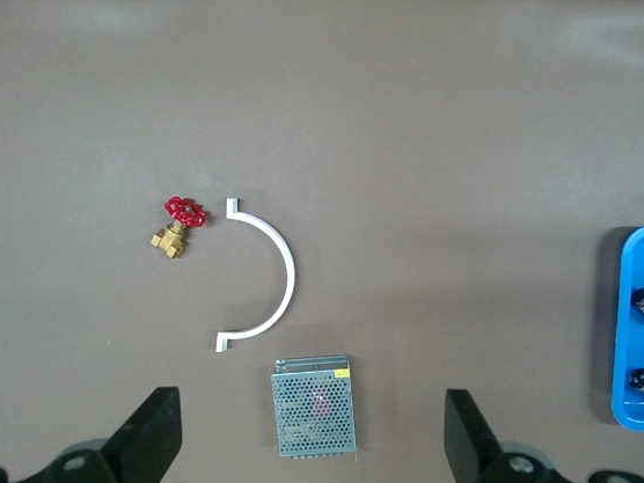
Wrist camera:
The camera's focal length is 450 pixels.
The spot at (238, 298) — depth?
59.7 centimeters
The spot at (424, 80) — depth?
56.5 centimeters
The metal box at pixel (313, 408) — depth?
56.9 centimeters
